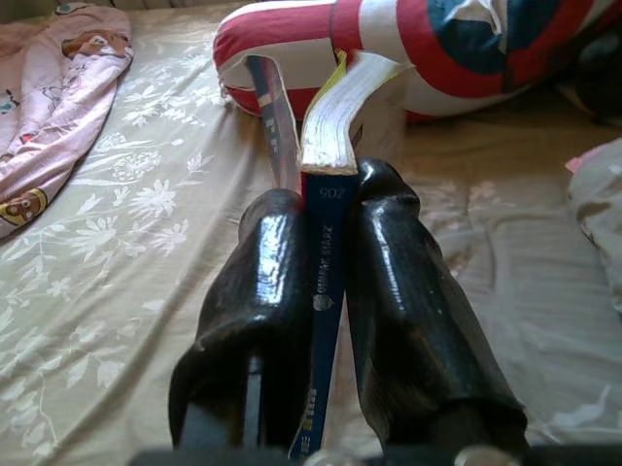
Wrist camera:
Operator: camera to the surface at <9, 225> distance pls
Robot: 0.62 m.
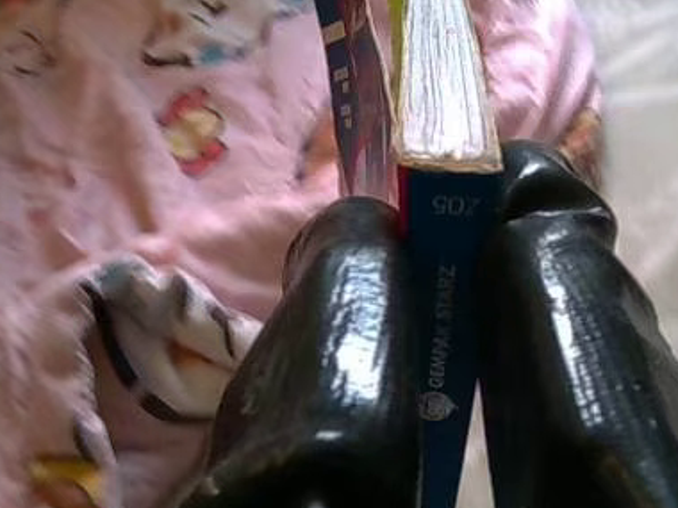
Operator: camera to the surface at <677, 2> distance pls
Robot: 0.61 m.
